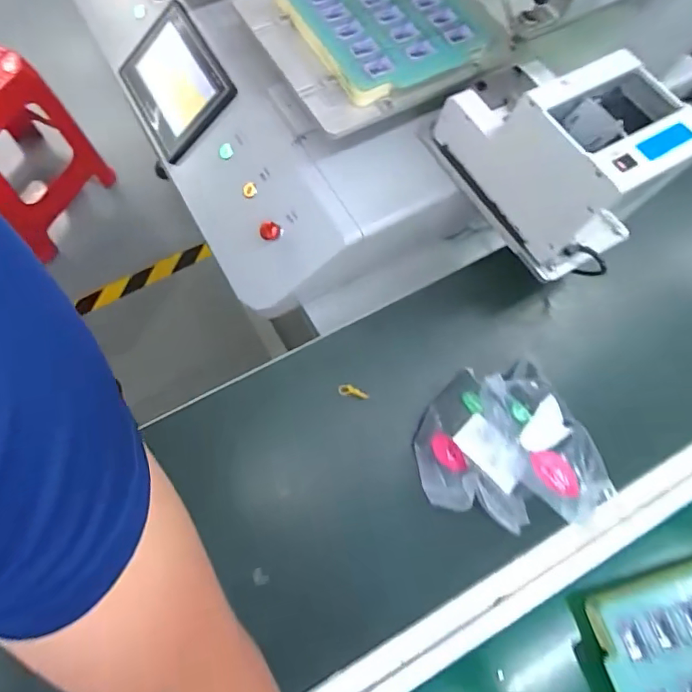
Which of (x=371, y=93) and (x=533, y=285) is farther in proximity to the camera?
(x=533, y=285)

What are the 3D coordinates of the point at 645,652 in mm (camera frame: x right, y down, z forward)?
(277, 283, 570)

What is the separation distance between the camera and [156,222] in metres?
1.449

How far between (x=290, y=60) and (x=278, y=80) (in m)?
0.066

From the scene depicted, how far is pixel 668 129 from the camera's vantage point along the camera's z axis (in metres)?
0.477

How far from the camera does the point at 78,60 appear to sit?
7.346 ft

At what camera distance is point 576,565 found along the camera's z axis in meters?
0.580

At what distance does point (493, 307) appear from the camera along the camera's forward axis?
0.662 meters

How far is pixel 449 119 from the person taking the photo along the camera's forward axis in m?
0.577

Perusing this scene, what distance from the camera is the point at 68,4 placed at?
6.552 feet

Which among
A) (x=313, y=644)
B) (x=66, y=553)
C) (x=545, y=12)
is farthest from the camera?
(x=313, y=644)

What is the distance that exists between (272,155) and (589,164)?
0.354 m

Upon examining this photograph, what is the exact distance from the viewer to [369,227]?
602 millimetres

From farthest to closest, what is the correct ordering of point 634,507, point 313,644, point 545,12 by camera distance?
point 634,507 > point 313,644 > point 545,12

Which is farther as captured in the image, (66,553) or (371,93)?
(371,93)

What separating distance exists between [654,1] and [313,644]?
2.710ft

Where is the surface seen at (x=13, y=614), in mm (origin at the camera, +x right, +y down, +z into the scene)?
(-113, 89, 173)

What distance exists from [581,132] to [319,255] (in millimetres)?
295

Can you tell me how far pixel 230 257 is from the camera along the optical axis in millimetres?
644

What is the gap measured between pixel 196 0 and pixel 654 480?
0.830 meters

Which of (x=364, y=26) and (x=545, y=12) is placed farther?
(x=364, y=26)

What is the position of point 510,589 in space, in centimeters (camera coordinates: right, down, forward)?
(15.7, 23.4, 56.9)

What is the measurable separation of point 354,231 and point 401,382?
216 mm
